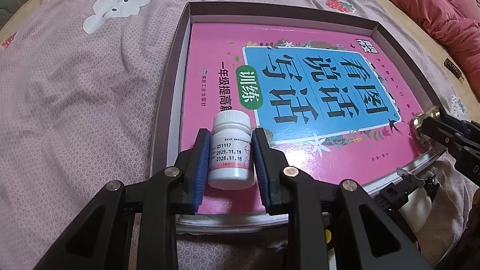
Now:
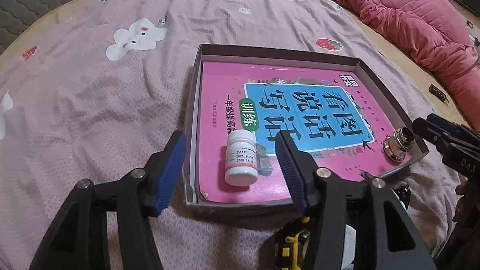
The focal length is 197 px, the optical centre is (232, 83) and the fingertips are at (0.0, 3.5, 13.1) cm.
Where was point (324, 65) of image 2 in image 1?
[338, 27]
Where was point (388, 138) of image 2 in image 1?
[415, 118]
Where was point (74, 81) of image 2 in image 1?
[47, 62]
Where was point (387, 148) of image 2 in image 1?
[417, 129]
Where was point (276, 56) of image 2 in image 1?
[281, 14]
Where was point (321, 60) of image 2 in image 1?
[334, 20]
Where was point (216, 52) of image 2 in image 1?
[208, 11]
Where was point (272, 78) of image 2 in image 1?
[278, 40]
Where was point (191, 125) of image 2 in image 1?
[170, 105]
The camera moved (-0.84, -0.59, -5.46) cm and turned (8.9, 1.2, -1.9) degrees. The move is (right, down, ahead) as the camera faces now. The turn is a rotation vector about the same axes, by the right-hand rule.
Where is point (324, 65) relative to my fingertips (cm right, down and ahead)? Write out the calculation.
In image 1: (338, 27)
Lens distortion: too large to triangulate
Depth by eye ≈ 32.3 cm
Right of the camera ≈ 16.3 cm
Down from the camera ≈ -3.2 cm
From the fingertips = (right, down, depth) − fingertips = (16.3, -3.2, 32.3) − (0.0, 3.5, 13.1) = (16.3, -6.7, 19.2) cm
Would closing now pinch that exact spot? no
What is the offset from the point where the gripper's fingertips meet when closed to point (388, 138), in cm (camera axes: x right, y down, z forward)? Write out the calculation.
In image 1: (415, 118)
Lens distortion: too large to triangulate
Depth by eye ≈ 19.8 cm
Right of the camera ≈ 21.3 cm
Down from the camera ≈ 7.5 cm
From the fingertips = (right, down, depth) − fingertips = (21.3, 7.5, 19.8) − (0.0, 3.5, 13.1) = (21.3, 4.0, 6.7) cm
Would closing now pinch that exact spot? no
